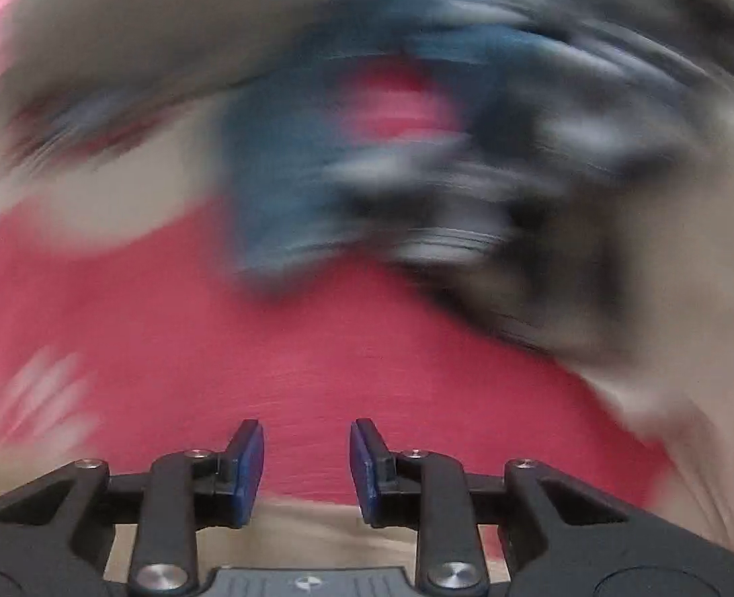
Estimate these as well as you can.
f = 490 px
* **distance between the surface at x=394, y=286 and the surface at x=432, y=483 (cm):** 16.8
* **the surface at x=601, y=440 observed depth (cm):** 20.6
* **d(the surface at x=300, y=495, the surface at x=601, y=440) (cm):** 13.7
